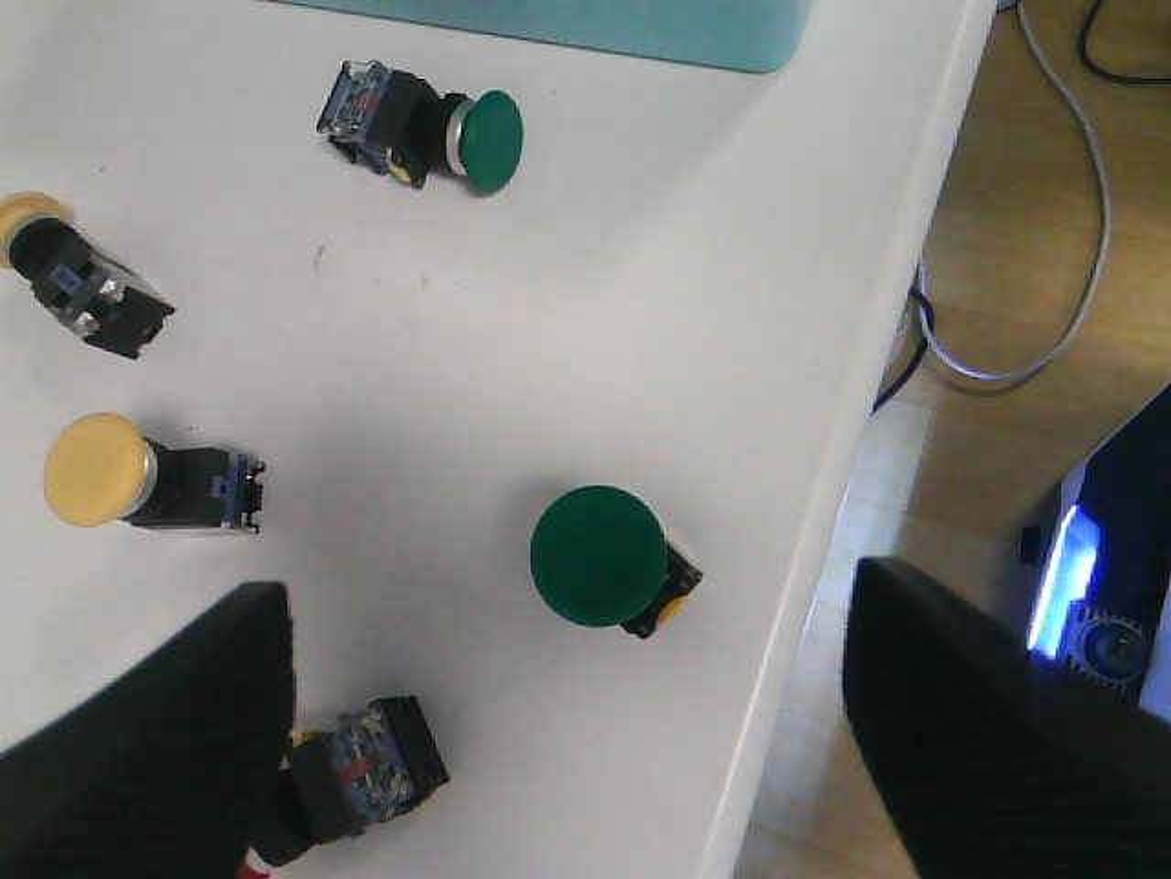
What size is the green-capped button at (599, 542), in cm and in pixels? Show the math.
Actual span ≈ 3.7 cm
Edge pixels: (599, 486), (599, 625)
Apparent span = 625 - 486 = 139 px
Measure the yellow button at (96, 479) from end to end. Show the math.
Actual span ≈ 3.6 cm
Edge pixels: (96, 414), (96, 524)
Apparent span = 524 - 414 = 110 px
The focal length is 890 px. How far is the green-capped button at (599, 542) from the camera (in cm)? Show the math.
Depth = focal length * actual span / apparent span = 890 * 3.7 / 139 = 23.7 cm
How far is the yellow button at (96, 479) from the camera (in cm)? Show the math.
Depth = focal length * actual span / apparent span = 890 * 3.6 / 110 = 29.1 cm
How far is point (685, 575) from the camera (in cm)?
27.9
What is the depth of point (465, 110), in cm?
34.1
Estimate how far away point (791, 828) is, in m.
0.976
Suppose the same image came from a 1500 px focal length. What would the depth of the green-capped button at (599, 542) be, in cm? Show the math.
Depth = focal length * actual span / apparent span = 1500 * 3.7 / 139 = 39.9 cm
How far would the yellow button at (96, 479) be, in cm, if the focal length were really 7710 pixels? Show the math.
Depth = focal length * actual span / apparent span = 7710 * 3.6 / 110 = 252.3 cm
